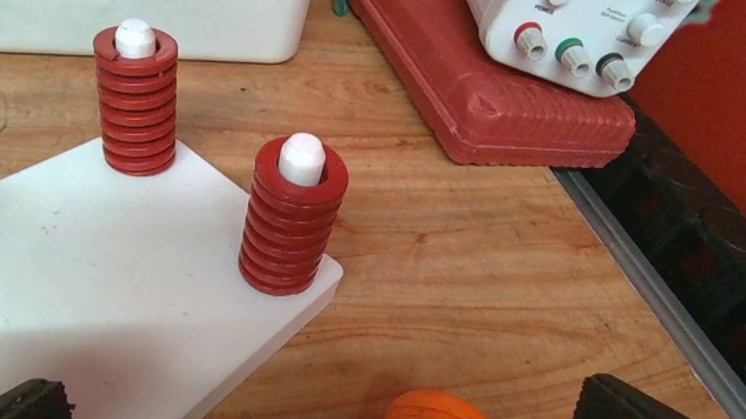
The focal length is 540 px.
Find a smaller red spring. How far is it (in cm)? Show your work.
Pixel: (135, 88)
Edges: (99, 101), (175, 101)
Size in the image = 175 - 99 = 76 px
Physical size ≈ 2.7 cm
Depth = focal length · physical size / size in the image = 540 · 2.7 / 76 = 19.2 cm
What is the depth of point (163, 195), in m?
0.22
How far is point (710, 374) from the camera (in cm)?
24.2
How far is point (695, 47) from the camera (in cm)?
32.1
